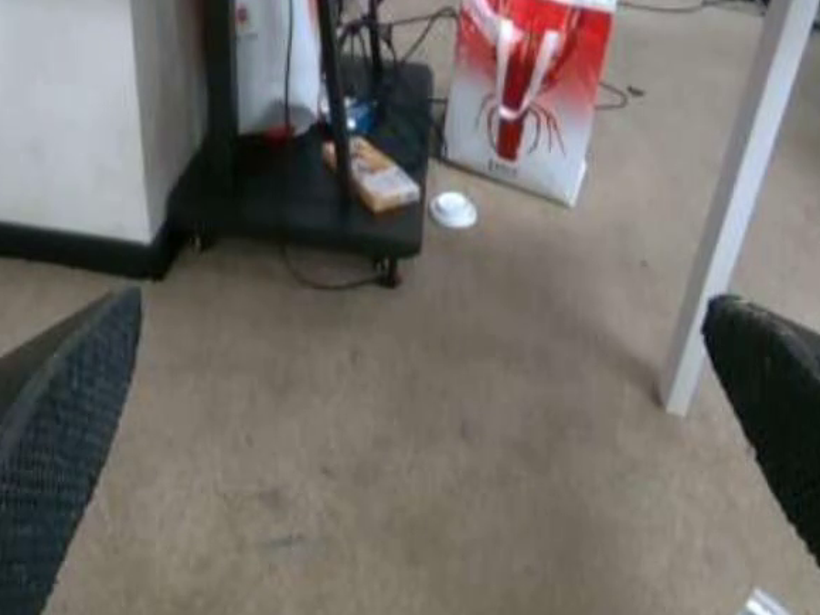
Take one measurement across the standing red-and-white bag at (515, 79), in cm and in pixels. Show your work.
Actual size: about 28.4 cm
Edges: (452, 67), (597, 95)
Apparent size = sqrt((597 - 452)^2 + (95 - 67)^2) = 148 px
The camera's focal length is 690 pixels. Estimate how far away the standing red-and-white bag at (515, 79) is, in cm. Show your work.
Distance = focal length * actual size / apparent size = 690 * 28.4 / 148 = 132.4 cm
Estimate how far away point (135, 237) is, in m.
1.08
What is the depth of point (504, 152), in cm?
139.7
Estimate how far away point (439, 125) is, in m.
1.48
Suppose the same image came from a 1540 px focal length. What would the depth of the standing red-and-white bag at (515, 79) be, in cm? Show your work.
Distance = focal length * actual size / apparent size = 1540 * 28.4 / 148 = 295.5 cm
